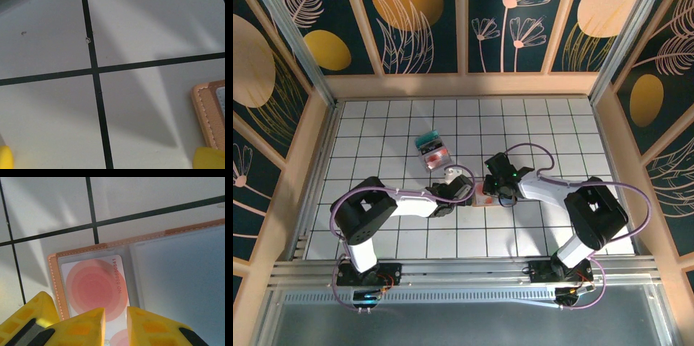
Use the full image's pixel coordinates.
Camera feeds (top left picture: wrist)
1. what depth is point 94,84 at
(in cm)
about 10.8 cm
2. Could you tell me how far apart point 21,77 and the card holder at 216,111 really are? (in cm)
about 11.4 cm
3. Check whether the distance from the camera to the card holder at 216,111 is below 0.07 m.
no
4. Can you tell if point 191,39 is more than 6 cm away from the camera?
yes
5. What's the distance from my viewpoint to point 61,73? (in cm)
about 10.8 cm
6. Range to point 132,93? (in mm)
about 109 mm
